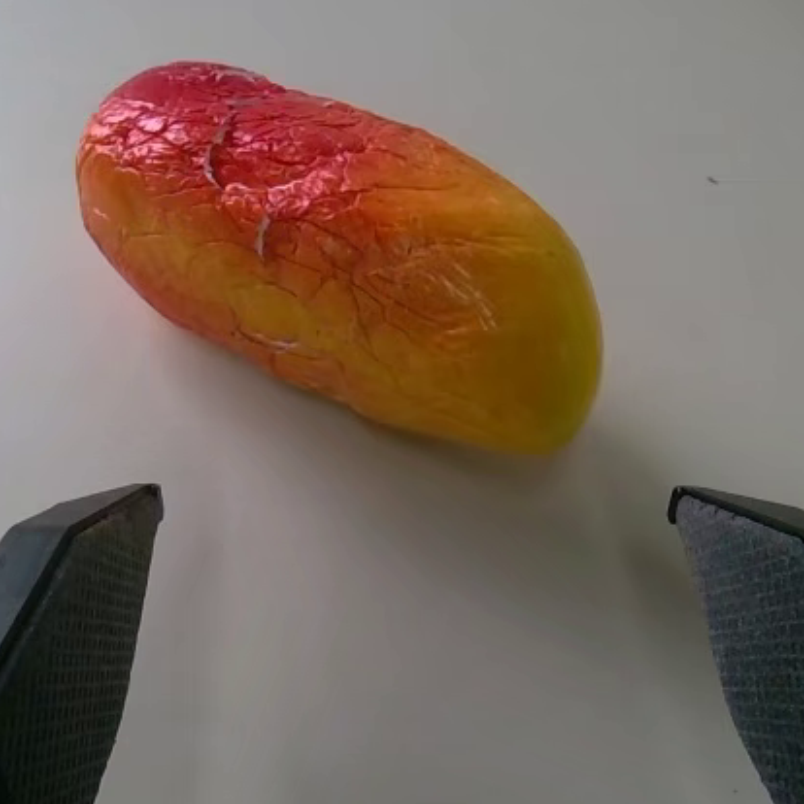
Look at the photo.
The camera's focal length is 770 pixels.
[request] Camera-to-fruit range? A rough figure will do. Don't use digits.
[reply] Twelve centimetres.
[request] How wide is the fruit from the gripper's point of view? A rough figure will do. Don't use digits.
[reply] Five centimetres.
